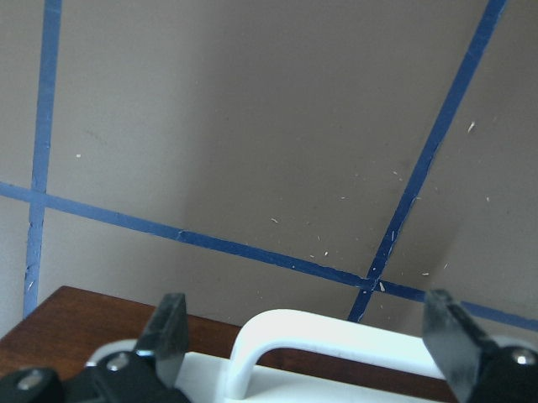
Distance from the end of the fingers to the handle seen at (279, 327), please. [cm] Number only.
1.7
